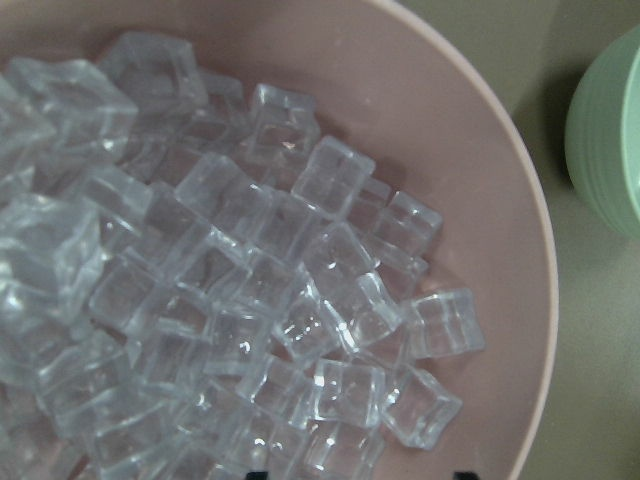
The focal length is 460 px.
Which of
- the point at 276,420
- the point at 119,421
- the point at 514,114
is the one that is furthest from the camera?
the point at 514,114

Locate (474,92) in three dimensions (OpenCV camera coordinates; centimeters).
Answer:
(4.5, -4.3, 13.5)

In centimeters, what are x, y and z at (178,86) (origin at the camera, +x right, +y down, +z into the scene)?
(-4.2, -4.4, 13.5)

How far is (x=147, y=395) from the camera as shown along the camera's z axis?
0.484ft

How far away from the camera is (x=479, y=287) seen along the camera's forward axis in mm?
177

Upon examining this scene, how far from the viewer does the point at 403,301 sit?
186mm

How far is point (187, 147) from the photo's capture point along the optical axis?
152mm

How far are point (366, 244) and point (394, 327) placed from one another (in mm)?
34

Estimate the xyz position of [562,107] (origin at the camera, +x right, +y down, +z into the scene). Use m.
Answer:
(0.147, -0.080, 0.282)

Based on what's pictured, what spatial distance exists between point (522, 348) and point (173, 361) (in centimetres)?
11.9

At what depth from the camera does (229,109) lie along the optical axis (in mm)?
152

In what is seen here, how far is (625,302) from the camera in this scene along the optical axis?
1.075 ft

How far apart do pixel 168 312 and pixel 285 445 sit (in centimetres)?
6.8

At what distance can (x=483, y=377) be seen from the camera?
172mm

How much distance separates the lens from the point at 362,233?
0.584 feet

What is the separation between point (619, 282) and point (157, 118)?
1.062ft

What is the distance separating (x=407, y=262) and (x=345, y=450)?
0.077 meters

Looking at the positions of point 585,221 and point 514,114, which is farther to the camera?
point 585,221

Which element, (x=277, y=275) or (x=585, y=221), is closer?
(x=277, y=275)

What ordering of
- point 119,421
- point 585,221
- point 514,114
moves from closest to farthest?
point 119,421 → point 514,114 → point 585,221

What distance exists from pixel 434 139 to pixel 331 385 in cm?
9.9

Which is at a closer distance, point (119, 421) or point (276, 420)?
point (119, 421)

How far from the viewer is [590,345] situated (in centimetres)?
31.6
